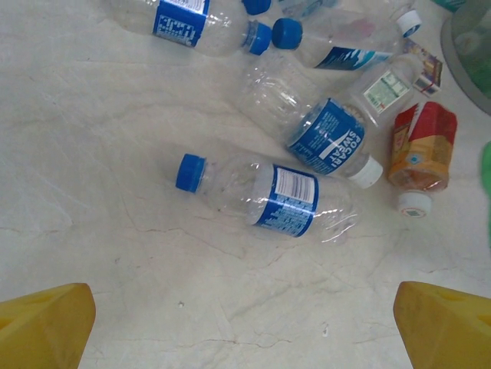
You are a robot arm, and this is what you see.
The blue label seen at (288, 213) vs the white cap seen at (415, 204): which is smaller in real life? white cap
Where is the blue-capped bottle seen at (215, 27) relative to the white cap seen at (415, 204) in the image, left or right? left
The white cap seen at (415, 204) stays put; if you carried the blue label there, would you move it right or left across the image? right
